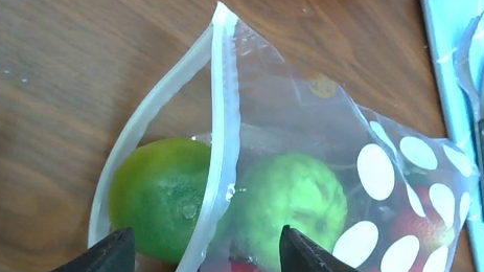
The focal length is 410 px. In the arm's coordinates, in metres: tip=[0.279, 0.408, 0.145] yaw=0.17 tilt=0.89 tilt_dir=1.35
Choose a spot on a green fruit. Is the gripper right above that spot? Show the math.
Green fruit: pixel (156, 191)
Spot straight below the gripper: (146, 211)
Offset right in the image ~ 0.005 m
Offset up in the image ~ 0.010 m
Image right, in the arm's axes = (cos(yaw), sin(yaw)) = (cos(0.17), sin(0.17)) = (0.986, 0.169)
Image up, in the arm's axes = (-sin(yaw), cos(yaw)) = (-0.169, 0.986)
Move = offset right * image right + offset up * image up = 0.005 * (0.986, 0.169) + 0.010 * (-0.169, 0.986) = (0.003, 0.011) m
New position = tip + move = (0.279, 0.408) + (0.003, 0.011) = (0.282, 0.419) m
Distance to move = sqrt(0.003**2 + 0.011**2) = 0.011 m
Lined up (within 0.02 m)? 0.011 < 0.02, so yes
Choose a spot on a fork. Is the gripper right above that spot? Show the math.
Fork: pixel (463, 71)
Spot straight below the gripper: (146, 211)
Offset right in the image ~ 0.316 m
Offset up in the image ~ 0.107 m
Image right, in the arm's axes = (cos(yaw), sin(yaw)) = (cos(0.17), sin(0.17)) = (0.986, 0.169)
Image up, in the arm's axes = (-sin(yaw), cos(yaw)) = (-0.169, 0.986)
Move = offset right * image right + offset up * image up = 0.316 * (0.986, 0.169) + 0.107 * (-0.169, 0.986) = (0.293, 0.159) m
New position = tip + move = (0.279, 0.408) + (0.293, 0.159) = (0.572, 0.567) m
Distance to move = sqrt(0.293**2 + 0.159**2) = 0.333 m
Lined up (within 0.02 m)? 0.333 >= 0.02, so no
